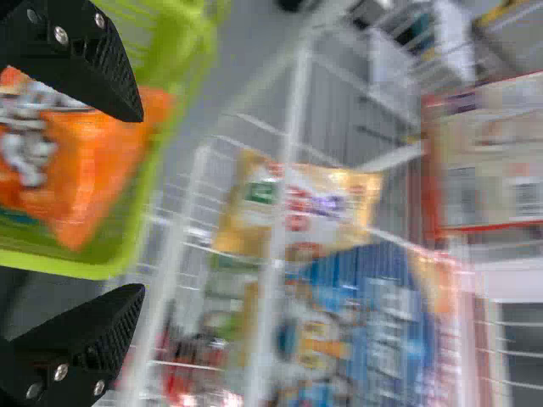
(1) Is the distance from the camera to the surface at (428, 275) greater than the distance to the surface at (260, 39)? (yes/no)
Solution: no
(2) Quick check: how far is the surface at (428, 275) from the surface at (260, 39), in cm?
Solution: roughly 163.3 centimeters
(3) For this image, determine the depth of the surface at (330, 250). Give it in cm.
Solution: roughly 49.6 centimeters
(4) Find the distance between the surface at (78, 34) and the camera. Give it in cm.
Solution: roughly 9.7 centimeters
(5) Calculate the distance from the surface at (388, 371) to the surface at (78, 34). Give it in cm.
Solution: roughly 39.4 centimeters
